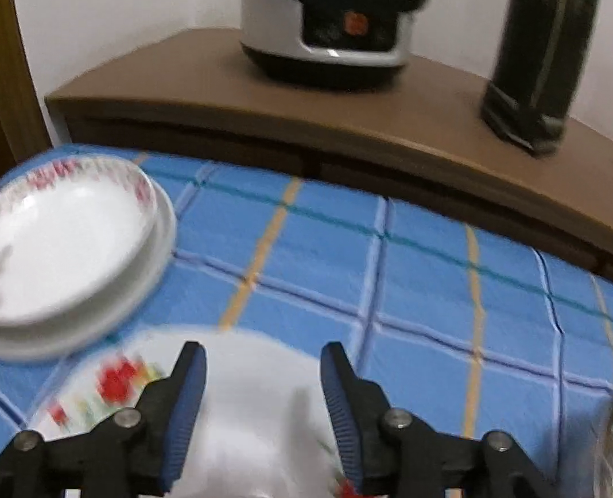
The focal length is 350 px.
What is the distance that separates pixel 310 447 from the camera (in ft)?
0.46

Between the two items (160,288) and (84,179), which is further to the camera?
(84,179)

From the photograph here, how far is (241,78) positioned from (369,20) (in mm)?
159

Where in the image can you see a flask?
(540, 20)

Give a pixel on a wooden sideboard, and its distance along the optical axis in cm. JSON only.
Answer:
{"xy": [213, 101], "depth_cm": 31.2}

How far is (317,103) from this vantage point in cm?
32.2

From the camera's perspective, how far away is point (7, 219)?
0.21m

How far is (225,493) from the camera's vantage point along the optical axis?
128 millimetres

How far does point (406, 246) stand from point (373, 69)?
0.659 ft

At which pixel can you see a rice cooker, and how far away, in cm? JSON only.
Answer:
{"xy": [328, 15], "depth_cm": 28.1}

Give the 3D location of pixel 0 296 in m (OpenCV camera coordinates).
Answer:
(-0.216, 0.032, 0.176)

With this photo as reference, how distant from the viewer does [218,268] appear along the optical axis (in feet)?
0.73

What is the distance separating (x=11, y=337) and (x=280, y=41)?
346mm

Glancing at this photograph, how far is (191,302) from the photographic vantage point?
7.90 inches

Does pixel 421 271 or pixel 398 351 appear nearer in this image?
pixel 398 351

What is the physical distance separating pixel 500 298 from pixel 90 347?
0.904ft

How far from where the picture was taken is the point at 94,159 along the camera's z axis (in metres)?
0.25

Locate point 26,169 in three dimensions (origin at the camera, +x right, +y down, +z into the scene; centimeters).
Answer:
(-31.4, -9.6, 29.6)

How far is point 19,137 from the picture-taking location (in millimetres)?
315

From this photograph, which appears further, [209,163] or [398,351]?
[209,163]
